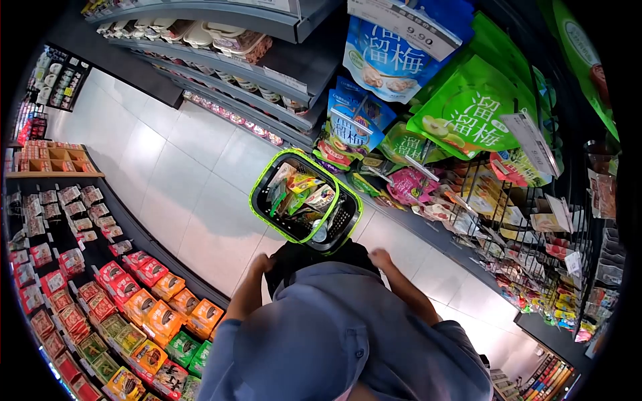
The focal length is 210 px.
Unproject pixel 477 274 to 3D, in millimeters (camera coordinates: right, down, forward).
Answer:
(1320, 606, 1240)

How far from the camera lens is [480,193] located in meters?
0.498

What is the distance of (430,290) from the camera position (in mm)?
1482

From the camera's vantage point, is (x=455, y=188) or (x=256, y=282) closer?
(x=256, y=282)

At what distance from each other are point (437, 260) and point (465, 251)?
0.263 m

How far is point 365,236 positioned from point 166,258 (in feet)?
5.290

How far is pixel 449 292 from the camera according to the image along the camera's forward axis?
4.702ft

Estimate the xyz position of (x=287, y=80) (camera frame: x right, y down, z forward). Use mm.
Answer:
(-61, -240, 356)

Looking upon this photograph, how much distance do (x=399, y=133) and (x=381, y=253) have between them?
417 mm

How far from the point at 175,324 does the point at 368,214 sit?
152.7cm

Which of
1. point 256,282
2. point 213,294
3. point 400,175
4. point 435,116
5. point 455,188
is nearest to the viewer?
point 435,116

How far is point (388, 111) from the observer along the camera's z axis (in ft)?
1.492

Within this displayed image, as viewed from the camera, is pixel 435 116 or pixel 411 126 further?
pixel 411 126

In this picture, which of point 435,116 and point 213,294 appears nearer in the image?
point 435,116

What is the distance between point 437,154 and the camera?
1.639 feet

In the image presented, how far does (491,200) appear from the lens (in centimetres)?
49.3

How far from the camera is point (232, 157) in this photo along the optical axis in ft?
4.479

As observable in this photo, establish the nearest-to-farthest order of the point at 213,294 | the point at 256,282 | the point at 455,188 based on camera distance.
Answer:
the point at 256,282 < the point at 455,188 < the point at 213,294

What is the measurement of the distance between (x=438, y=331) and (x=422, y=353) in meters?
0.088

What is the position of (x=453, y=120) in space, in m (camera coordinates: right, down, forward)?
(0.224, -0.133, 0.268)

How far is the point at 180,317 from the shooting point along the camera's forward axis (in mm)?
971

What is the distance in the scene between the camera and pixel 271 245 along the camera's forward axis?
139.1 centimetres

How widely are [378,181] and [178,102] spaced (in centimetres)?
168.0
